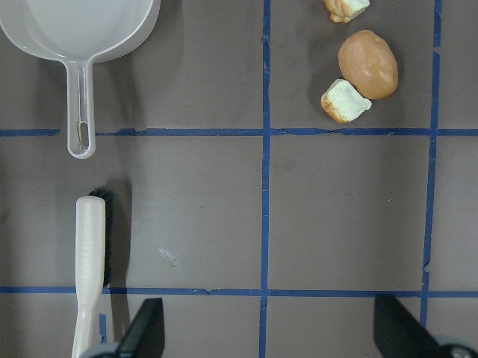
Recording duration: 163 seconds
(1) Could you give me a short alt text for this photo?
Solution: Several objects, some white and some brown, lie on a gray surface marked with a grid of blue lines.
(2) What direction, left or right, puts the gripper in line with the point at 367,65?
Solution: Right
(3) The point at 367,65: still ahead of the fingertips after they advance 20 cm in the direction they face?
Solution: Yep
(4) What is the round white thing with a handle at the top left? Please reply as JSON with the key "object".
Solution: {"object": "white pan or ladle-like utensil"}
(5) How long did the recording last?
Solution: 163 seconds
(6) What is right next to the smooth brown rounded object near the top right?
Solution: A small cream and brown chunk
